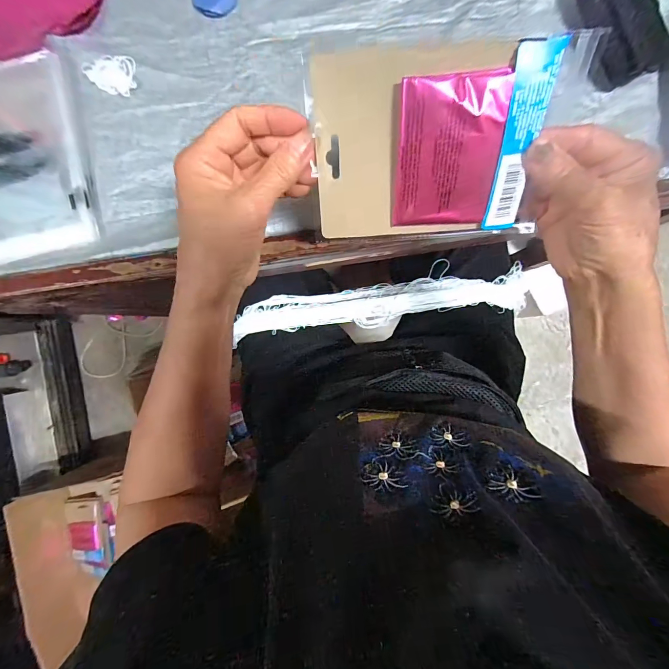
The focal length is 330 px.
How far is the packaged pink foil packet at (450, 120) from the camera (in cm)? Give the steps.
Edges: (306, 82), (589, 63)
Actual size ≈ 19.8 cm
Apparent size = sqrt((589 - 306)^2 + (82 - 63)^2) = 284 px
Depth = focal length * actual size / apparent size = 330 * 19.8 / 284 = 23.0 cm
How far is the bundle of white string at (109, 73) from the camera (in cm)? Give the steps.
Edges: (82, 71), (136, 71)
Actual size ≈ 5.3 cm
Apparent size = 136 - 82 = 54 px
Depth = focal length * actual size / apparent size = 330 * 5.3 / 54 = 32.4 cm
